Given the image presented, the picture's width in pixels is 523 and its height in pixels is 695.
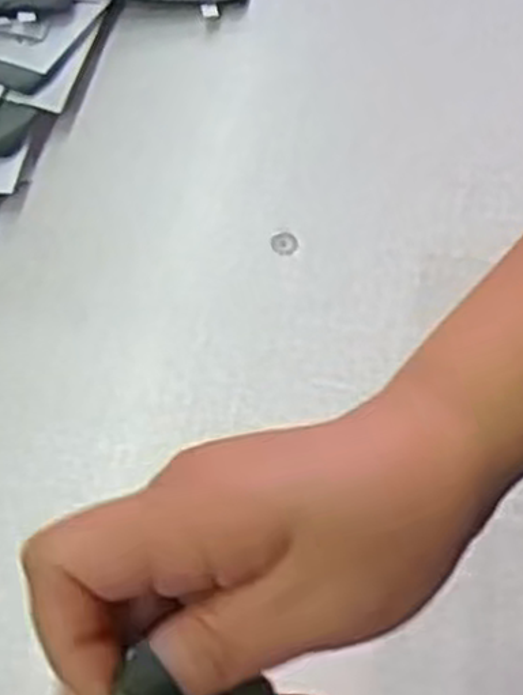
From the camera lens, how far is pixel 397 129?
2.021 ft

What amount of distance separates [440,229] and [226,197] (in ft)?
0.404

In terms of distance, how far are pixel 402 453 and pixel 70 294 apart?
0.327 m

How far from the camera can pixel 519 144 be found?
1.989 ft

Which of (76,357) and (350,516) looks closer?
(350,516)

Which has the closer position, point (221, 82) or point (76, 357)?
point (76, 357)

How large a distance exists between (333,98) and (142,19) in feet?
0.457

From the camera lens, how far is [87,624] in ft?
0.820

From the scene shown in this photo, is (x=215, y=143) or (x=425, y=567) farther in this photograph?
(x=215, y=143)

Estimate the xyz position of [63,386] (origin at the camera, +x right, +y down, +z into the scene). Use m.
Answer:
(-0.100, 0.019, 0.530)

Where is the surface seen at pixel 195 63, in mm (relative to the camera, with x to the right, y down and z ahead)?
(-43, -183, 648)

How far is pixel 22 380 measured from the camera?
531 millimetres

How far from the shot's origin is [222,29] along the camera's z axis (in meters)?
0.662

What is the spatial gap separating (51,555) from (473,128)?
0.444 metres

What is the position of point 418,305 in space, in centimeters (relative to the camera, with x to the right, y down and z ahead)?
(8.3, -2.3, 54.4)

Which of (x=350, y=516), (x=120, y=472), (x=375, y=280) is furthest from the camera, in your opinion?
(x=375, y=280)

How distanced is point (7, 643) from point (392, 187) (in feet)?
1.028

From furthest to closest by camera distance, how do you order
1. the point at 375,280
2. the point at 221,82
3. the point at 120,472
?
the point at 221,82 → the point at 375,280 → the point at 120,472

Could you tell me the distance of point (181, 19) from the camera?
2.169 feet

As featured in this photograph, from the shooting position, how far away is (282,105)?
0.624 meters

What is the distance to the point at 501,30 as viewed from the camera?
661mm

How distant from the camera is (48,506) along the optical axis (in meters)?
0.500

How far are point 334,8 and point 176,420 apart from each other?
0.322m
